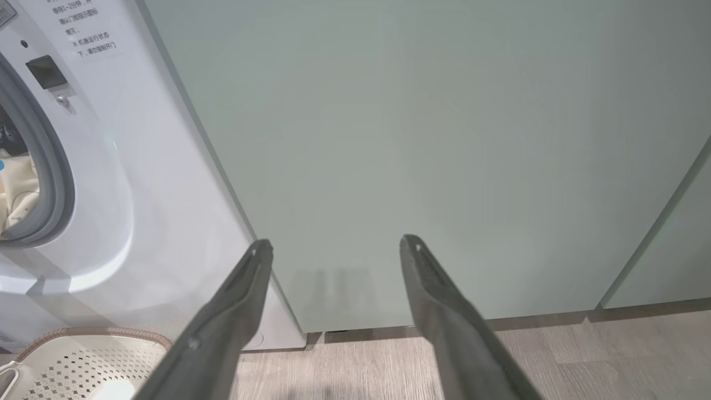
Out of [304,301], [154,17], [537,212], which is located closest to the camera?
[154,17]

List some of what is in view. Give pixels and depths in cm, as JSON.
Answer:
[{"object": "washing machine", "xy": [141, 189], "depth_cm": 26.9}]

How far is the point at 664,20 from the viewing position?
0.203 metres

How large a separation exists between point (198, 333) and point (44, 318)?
0.587 meters

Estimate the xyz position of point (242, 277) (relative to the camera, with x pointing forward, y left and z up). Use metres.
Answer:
(0.084, 0.031, -0.022)

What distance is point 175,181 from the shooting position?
0.265m

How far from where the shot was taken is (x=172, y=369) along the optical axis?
0.058 meters

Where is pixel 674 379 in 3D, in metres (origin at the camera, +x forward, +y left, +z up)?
(0.430, -0.454, -0.255)

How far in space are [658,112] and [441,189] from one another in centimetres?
17.5

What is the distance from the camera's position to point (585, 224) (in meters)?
0.325

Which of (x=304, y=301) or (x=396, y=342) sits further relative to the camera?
(x=396, y=342)

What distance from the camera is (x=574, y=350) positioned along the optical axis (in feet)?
1.576

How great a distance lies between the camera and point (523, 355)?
486 mm

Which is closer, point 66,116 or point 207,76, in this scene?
point 207,76

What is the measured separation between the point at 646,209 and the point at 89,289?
2.119 feet

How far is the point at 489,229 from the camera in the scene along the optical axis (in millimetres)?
323

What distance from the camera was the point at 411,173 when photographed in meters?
0.272

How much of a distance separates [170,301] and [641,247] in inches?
22.55
